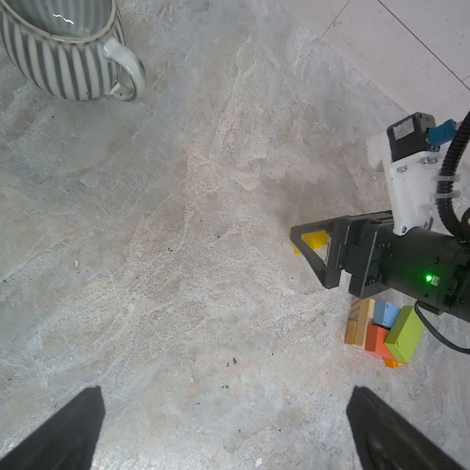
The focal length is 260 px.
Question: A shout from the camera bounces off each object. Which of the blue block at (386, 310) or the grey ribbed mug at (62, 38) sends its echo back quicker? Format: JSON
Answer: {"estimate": "the grey ribbed mug"}

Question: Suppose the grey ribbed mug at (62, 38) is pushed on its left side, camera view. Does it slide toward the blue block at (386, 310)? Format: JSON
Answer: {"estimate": "yes"}

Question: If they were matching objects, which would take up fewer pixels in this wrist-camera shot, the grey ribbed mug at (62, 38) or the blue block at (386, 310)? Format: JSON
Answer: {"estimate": "the blue block"}

